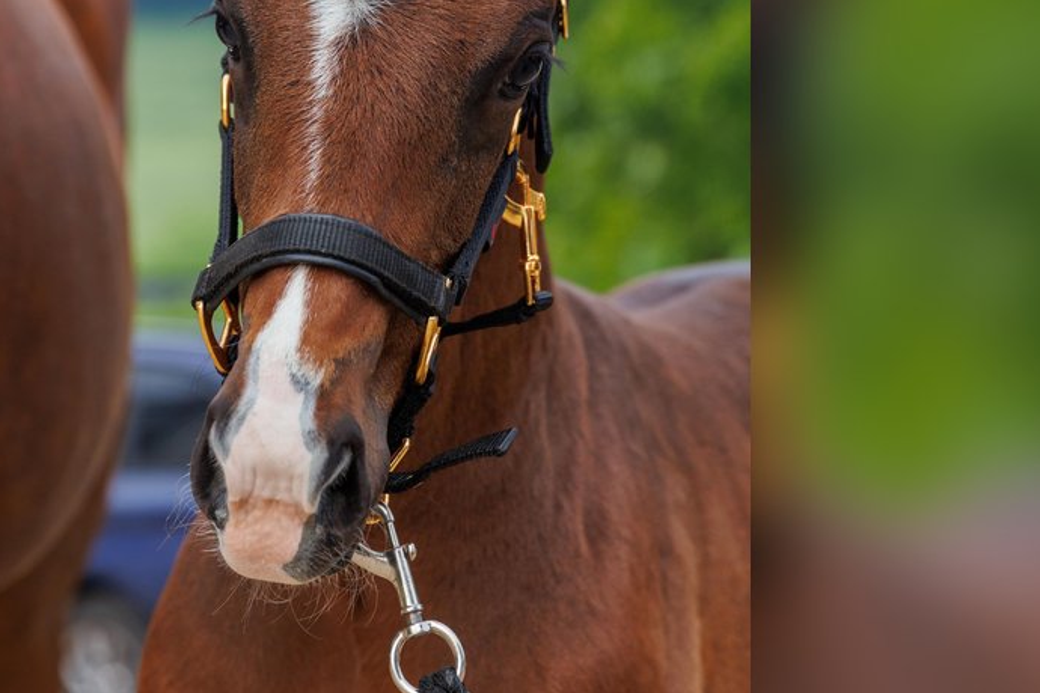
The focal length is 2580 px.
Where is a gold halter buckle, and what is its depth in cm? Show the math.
Location: (528, 228)
Endpoints: (522, 166), (534, 299)
Apparent size = √((534 − 522)² + (299 − 166)²) = 134 px
Physical size ≈ 6.6 cm
Depth = focal length × physical size ÷ apparent size = 2580 × 6.6 ÷ 134 = 127.1 cm
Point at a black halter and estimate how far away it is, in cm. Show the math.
Location: (388, 264)
Endpoints: (214, 362), (544, 166)
Apparent size = √((544 − 214)² + (362 − 166)²) = 384 px
Physical size ≈ 17.6 cm
Depth = focal length × physical size ÷ apparent size = 2580 × 17.6 ÷ 384 = 118.3 cm
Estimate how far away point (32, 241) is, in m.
1.71
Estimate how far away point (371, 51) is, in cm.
119.5
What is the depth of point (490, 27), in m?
1.22
